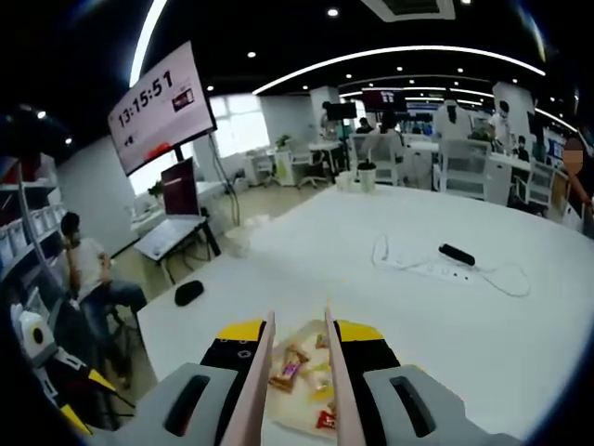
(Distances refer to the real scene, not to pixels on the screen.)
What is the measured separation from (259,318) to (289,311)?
0.218ft

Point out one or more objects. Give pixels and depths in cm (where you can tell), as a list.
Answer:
- snacks (287, 367): 25.9 cm
- person (89, 270)
- white power strip (419, 268): 41.6 cm
- tray (303, 400): 21.7 cm

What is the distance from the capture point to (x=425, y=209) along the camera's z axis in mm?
662

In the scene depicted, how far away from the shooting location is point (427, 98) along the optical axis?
4.019 metres

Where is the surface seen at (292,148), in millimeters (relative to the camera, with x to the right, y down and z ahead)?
(-139, -1643, 3667)

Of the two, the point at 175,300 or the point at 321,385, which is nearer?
the point at 321,385

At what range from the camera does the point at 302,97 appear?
5.373m

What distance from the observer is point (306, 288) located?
0.447 meters

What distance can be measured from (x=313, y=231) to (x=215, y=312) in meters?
0.411

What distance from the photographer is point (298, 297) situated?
426 millimetres

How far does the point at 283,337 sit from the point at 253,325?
0.290m

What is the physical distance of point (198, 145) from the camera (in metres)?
3.868

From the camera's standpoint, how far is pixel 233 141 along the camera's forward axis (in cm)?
444.3

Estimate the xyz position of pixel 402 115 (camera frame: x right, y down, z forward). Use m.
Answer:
(3.068, -3.457, 4.578)

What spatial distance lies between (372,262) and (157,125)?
83.5cm

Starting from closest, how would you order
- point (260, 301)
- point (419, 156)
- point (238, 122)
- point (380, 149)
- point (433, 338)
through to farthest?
point (433, 338) → point (260, 301) → point (380, 149) → point (419, 156) → point (238, 122)

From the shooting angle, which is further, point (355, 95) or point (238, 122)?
point (355, 95)

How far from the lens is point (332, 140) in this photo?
3994mm
